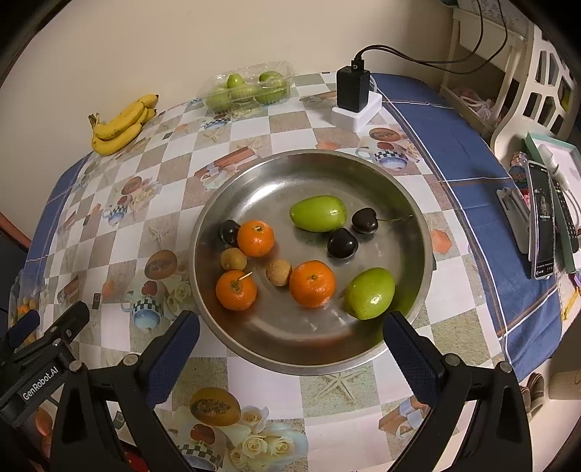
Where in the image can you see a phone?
(542, 223)

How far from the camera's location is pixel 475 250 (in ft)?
0.656

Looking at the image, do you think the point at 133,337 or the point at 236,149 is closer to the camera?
the point at 133,337

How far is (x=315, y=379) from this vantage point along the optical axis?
0.170 meters

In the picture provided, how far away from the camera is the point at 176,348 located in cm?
8.0

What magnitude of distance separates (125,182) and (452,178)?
55.7 cm

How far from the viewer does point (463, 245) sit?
20.5 centimetres

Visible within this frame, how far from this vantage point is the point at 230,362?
7.32 inches

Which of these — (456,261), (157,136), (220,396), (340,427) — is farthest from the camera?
(157,136)

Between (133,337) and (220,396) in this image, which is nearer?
(220,396)

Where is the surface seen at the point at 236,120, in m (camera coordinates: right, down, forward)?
(-0.097, -0.236, 0.349)

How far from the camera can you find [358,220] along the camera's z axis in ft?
0.706

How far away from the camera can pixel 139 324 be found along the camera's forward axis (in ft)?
0.689

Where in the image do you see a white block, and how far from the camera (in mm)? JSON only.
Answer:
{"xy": [358, 114], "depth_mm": 280}

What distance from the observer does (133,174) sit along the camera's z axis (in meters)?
0.331

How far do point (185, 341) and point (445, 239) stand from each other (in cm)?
26.4

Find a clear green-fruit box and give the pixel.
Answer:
(247, 87)

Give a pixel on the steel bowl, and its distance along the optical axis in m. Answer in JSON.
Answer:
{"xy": [254, 182], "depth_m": 0.252}

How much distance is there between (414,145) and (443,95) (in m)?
0.372

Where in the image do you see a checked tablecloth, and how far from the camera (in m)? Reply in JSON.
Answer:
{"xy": [254, 123], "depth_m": 0.336}

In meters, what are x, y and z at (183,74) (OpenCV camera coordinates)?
(-0.261, -0.431, 0.374)

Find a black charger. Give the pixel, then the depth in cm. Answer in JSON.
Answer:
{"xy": [352, 89], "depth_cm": 24.6}

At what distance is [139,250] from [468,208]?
451 millimetres
